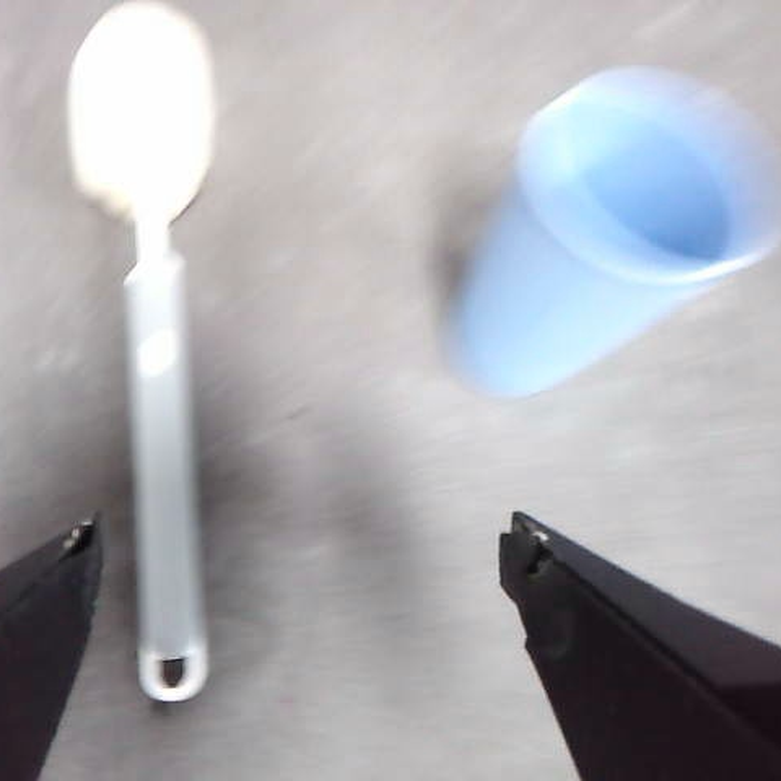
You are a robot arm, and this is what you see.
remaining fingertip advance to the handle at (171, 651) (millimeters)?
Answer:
Looks like 89 mm.
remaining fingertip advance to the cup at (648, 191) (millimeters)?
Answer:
Looks like 174 mm.
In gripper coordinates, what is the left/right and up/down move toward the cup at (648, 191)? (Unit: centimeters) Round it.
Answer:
To line the gripper up with the cup at (648, 191) in its own frame, it should move 13 cm right and 4 cm up.
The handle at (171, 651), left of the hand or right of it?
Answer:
The handle at (171, 651)? left.
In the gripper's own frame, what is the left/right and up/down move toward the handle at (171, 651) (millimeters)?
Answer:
The gripper should go 45 mm left and 98 mm down.
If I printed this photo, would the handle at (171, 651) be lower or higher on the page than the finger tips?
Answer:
The handle at (171, 651) is lower in the photo.
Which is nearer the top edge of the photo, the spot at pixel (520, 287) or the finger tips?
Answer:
The spot at pixel (520, 287) is closer to the top edge than the finger tips.
